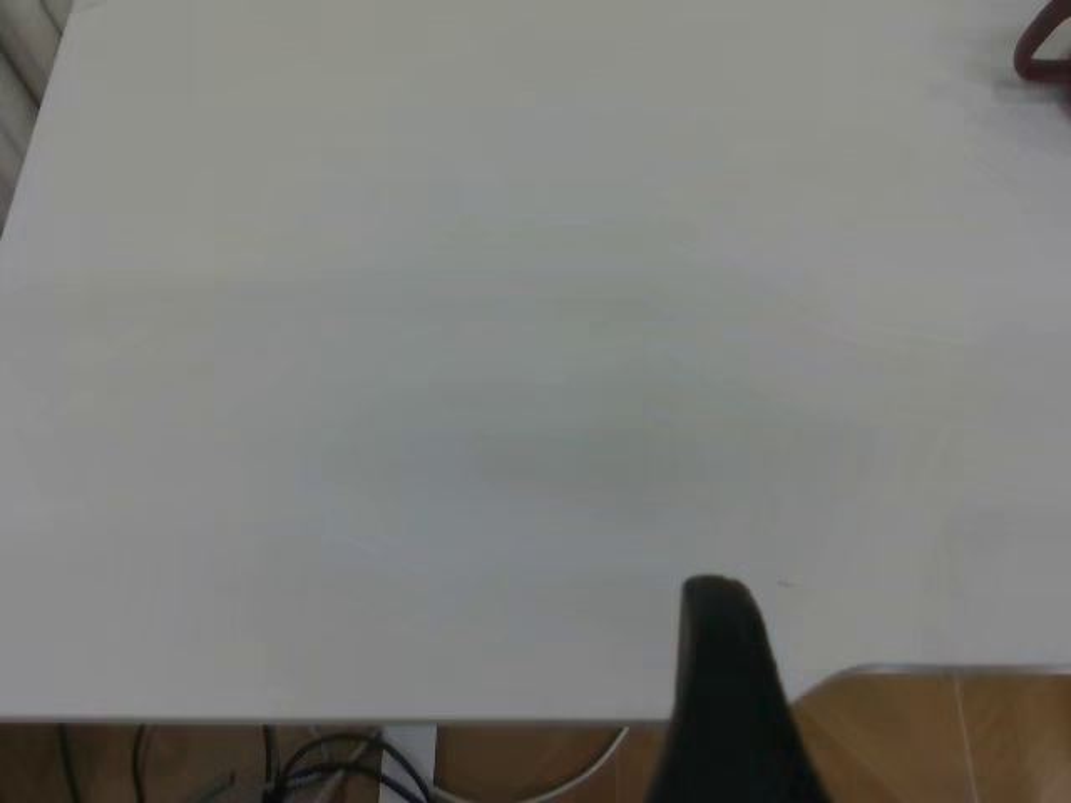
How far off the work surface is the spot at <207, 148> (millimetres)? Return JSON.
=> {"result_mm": 0}
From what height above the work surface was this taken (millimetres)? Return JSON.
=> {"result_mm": 457}
